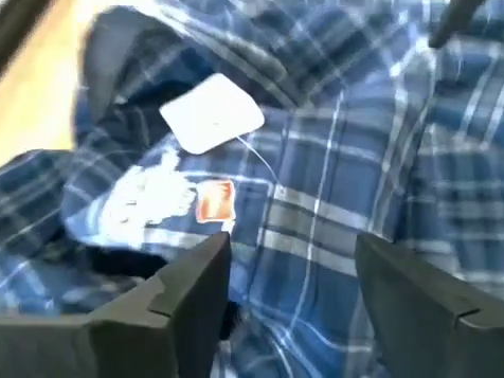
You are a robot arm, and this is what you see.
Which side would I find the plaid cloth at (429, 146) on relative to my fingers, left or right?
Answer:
Confirmed: right.
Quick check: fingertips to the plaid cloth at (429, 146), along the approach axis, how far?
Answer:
Looks like 15 centimeters.
